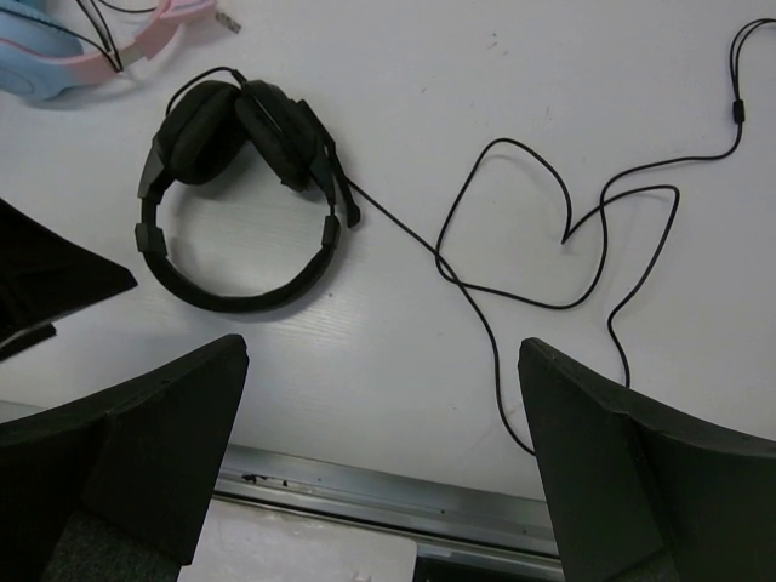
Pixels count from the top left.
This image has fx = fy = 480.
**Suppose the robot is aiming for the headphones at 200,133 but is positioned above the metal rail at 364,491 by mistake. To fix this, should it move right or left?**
left

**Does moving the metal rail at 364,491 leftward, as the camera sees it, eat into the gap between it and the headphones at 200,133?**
yes

